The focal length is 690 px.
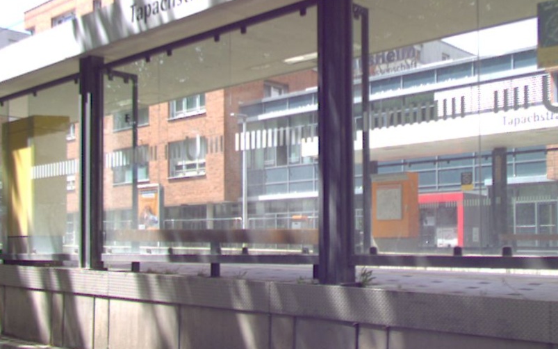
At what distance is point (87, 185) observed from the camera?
778cm

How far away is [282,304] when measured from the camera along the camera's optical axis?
5566 mm

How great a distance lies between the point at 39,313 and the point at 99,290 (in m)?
1.35

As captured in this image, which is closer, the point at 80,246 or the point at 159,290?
the point at 159,290

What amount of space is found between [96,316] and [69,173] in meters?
1.82

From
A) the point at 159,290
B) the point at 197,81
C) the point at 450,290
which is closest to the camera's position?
the point at 450,290

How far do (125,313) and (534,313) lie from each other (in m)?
4.31

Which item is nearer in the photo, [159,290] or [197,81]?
[159,290]

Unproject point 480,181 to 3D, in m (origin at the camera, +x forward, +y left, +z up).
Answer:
(4.62, -1.36, -0.04)

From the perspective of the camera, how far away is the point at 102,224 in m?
7.66

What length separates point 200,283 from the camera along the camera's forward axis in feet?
20.5

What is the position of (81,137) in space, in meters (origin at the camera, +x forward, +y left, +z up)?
(7.96, 2.22, 0.40)

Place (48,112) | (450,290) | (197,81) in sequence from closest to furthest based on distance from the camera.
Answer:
(450,290), (197,81), (48,112)

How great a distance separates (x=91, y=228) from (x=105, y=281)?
690 millimetres

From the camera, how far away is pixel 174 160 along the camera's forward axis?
688cm

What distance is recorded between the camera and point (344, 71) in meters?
5.39

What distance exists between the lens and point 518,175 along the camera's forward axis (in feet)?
14.6

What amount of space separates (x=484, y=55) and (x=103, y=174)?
15.4ft

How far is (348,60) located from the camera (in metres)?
5.42

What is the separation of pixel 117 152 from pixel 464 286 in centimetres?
410

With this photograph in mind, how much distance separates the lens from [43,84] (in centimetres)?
888

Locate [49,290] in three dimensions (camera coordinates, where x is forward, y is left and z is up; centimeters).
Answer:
(812, 266, -132)

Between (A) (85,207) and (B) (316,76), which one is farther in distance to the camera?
(A) (85,207)
